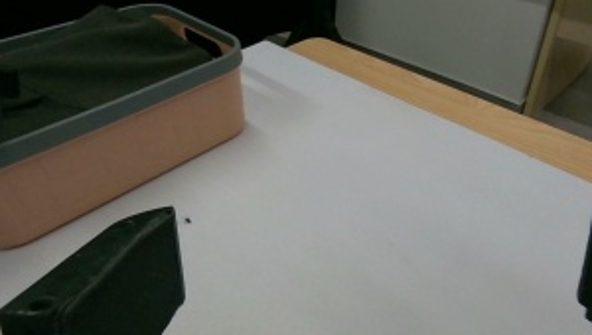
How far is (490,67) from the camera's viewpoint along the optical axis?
145.4 cm

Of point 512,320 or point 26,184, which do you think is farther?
point 26,184

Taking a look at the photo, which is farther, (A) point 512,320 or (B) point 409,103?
(B) point 409,103

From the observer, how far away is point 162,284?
86 millimetres

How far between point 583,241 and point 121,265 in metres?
0.337

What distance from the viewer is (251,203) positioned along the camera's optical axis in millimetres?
369

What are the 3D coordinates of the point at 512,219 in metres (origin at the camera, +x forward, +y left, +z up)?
(0.324, -0.173, -0.042)

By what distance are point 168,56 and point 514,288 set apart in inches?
13.76

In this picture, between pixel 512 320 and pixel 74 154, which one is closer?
pixel 512 320

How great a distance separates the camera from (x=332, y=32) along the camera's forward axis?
63.22 inches

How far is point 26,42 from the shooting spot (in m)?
0.452

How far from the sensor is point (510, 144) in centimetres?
42.5

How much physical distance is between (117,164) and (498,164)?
13.08 inches

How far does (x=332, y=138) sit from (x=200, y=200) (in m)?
0.142

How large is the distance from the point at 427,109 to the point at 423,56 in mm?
1248

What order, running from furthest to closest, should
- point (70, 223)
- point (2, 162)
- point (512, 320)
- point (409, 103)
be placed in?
point (409, 103)
point (70, 223)
point (2, 162)
point (512, 320)

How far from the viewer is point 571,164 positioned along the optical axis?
394 millimetres

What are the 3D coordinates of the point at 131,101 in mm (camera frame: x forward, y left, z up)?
(349, 125, 50)

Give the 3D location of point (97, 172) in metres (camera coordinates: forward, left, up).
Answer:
(0.363, 0.158, -0.005)

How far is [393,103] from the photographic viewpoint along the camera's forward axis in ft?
1.566

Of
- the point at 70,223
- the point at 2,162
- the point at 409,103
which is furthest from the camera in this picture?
the point at 409,103

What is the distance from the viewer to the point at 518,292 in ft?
0.893

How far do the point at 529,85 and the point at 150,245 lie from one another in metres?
1.563
